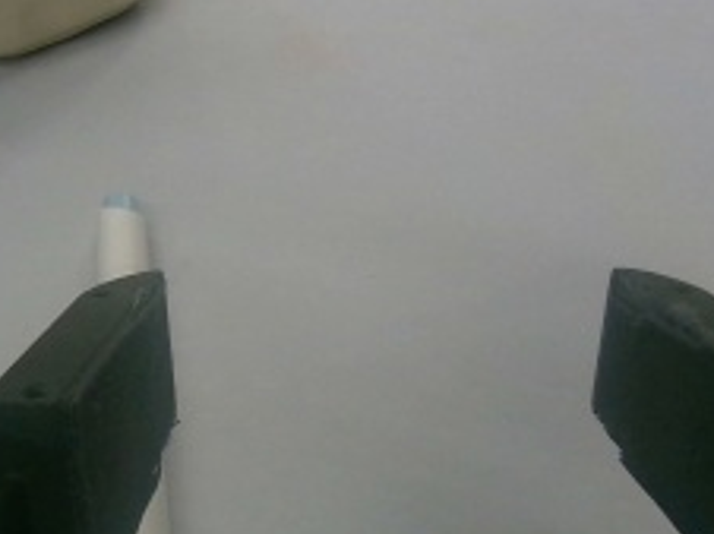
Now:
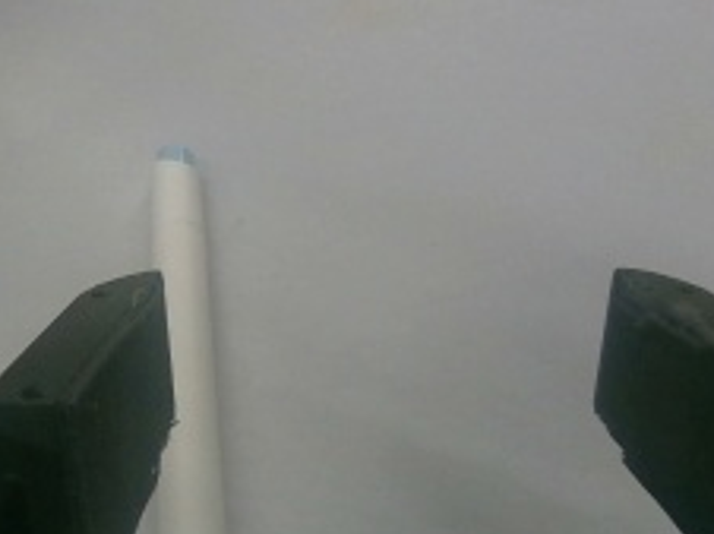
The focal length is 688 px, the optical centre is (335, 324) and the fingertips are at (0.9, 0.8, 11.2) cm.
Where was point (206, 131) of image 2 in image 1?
[149, 179]
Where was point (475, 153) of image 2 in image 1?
[425, 182]
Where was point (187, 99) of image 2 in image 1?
[132, 147]
